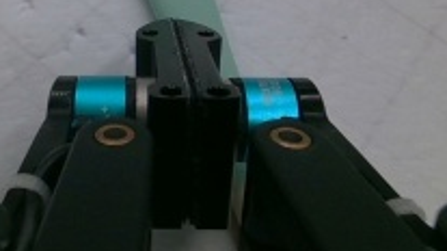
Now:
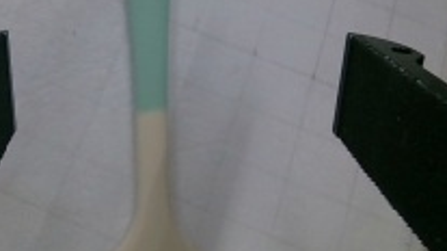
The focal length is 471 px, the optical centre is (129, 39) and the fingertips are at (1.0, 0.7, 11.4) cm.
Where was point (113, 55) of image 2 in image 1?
[392, 82]
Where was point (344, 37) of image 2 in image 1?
out of view
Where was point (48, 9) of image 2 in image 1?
out of view
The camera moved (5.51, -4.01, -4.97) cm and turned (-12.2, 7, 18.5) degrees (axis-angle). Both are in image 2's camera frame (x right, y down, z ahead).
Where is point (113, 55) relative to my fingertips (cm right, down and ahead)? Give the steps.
Same point in image 1: (392, 82)
Lens distortion: small
Corrected for the turn = (392, 82) rotated by (12.2, -7, -18.5) degrees = (311, -91)
Shift in x = 311 − 113 = 198 px
Pixels from centre = 311 − 129 = 182 px
Depth = (focal length × move right − pixels from centre × move ahead) / shift = (471 × 5.51 − 182 × (-4.97)) / 198 = (2595.21 − (-904.54)) / 198 = 3499.75 / 198 = 17.7 cm
Right of the camera = (x − centre x) × depth / focal length = (113 − 129) × 17.7 / 471 = -0.6 cm
Down from the camera = (y − centre y) × depth / focal length = (55 − 39) × 17.7 / 471 = 0.6 cm
From the fingertips = (right, down, depth) − fingertips = (-0.6, 0.6, 17.7) − (1.0, 0.7, 11.4) = (-1.6, -0.1, 6.3) cm
Between the fingers? no
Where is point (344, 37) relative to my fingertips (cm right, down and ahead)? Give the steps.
Same point in image 1: out of view, so can't triangulate
Estimated depth ≈ 18.2 cm
Right of the camera = (x − centre x) × depth / focal length = (344 − 129) × 18.2 / 471 = 8.3 cm
Down from the camera = (y − centre y) × depth / focal length = (37 − 39) × 18.2 / 471 = -0.1 cm
From the fingertips = (right, down, depth) − fingertips = (8.3, -0.1, 18.2) − (1.0, 0.7, 11.4) = (7.3, -0.8, 6.8) cm
Between the fingers? no
